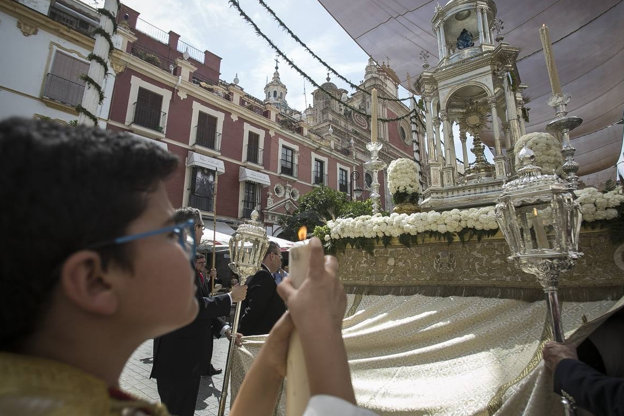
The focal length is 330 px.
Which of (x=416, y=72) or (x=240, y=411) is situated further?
(x=416, y=72)

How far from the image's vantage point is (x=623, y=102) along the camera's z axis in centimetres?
1006

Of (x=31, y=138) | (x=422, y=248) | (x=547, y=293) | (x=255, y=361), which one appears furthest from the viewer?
(x=422, y=248)

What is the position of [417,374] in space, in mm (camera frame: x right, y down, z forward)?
(771, 1209, 2386)

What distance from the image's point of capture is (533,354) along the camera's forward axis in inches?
82.8

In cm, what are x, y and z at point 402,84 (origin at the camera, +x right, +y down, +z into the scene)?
(299, -408, 1062)

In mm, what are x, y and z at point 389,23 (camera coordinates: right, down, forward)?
(1959, -4668, 8107)

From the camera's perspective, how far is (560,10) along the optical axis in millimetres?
6825

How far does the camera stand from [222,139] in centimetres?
1858

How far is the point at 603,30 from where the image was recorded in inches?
282

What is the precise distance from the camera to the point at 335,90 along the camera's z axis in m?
29.7

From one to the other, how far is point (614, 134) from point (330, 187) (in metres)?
15.5

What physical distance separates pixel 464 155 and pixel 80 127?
5364 mm

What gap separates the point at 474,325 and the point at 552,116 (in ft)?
36.6

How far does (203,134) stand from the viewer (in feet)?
58.7

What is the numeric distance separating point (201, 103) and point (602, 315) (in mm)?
18911

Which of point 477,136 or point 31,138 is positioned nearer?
point 31,138

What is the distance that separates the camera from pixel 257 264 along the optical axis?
3346 mm

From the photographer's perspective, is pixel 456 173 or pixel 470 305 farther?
pixel 456 173

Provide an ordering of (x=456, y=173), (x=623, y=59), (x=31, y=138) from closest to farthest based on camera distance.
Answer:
(x=31, y=138) → (x=456, y=173) → (x=623, y=59)

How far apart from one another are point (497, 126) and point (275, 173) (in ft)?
57.0

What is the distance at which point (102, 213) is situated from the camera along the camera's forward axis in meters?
0.68

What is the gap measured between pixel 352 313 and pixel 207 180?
15.1 meters
